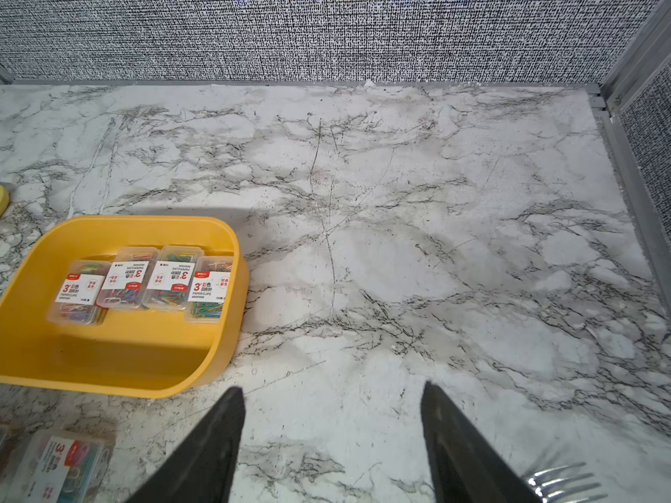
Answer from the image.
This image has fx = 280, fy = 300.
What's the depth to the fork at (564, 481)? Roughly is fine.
24 centimetres.
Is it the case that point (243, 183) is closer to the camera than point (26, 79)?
Yes.
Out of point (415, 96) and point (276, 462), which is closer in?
Point (276, 462).
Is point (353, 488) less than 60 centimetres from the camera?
Yes.
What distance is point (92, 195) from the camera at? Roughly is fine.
43 centimetres.
